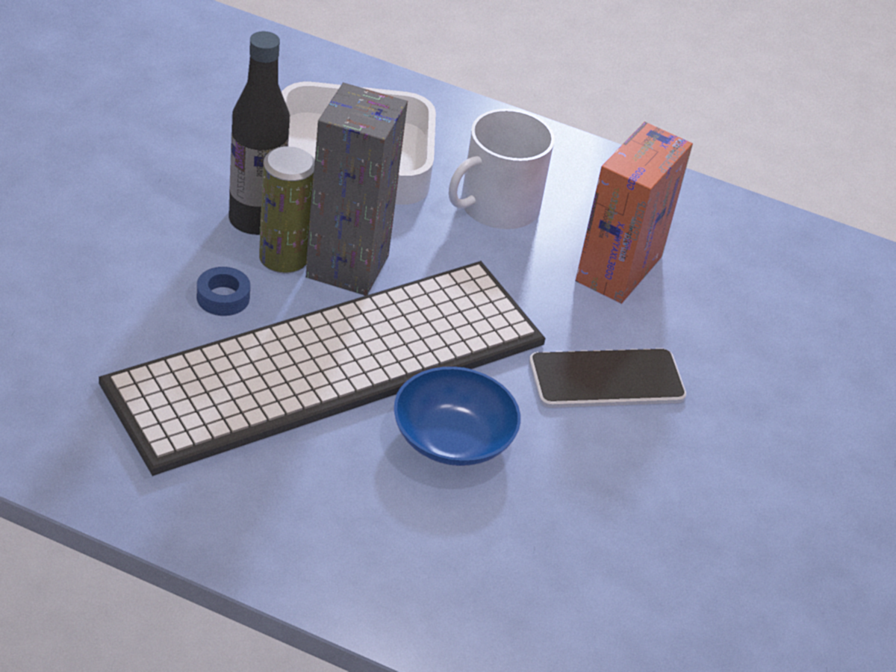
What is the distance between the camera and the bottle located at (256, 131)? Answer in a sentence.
I'd say 172 cm.

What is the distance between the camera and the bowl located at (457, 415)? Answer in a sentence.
I'd say 166 cm.

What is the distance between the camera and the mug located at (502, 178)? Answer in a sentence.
I'd say 183 cm.

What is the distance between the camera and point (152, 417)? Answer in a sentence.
I'd say 159 cm.

